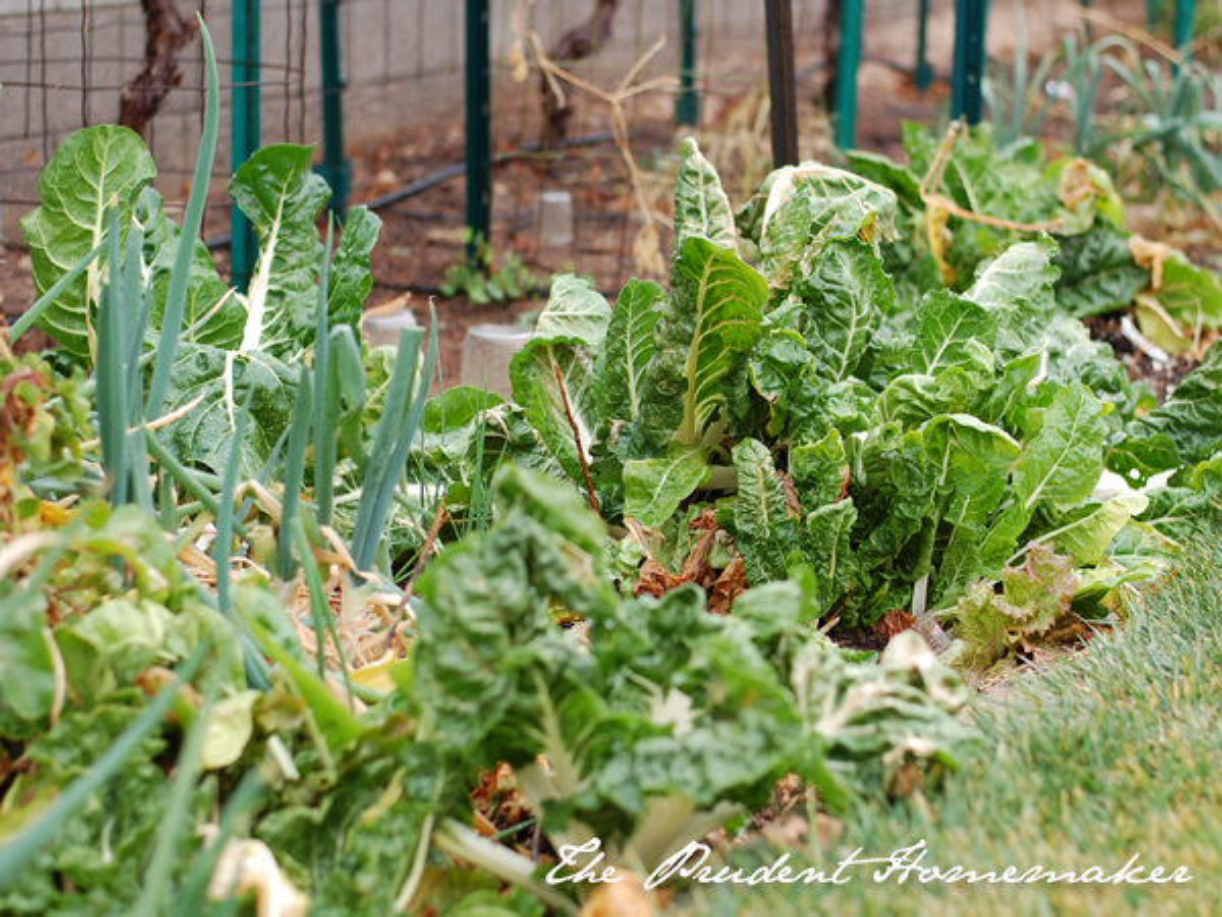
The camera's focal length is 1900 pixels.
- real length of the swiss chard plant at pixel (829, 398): 0.73 m
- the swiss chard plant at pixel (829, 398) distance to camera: 1.83 m
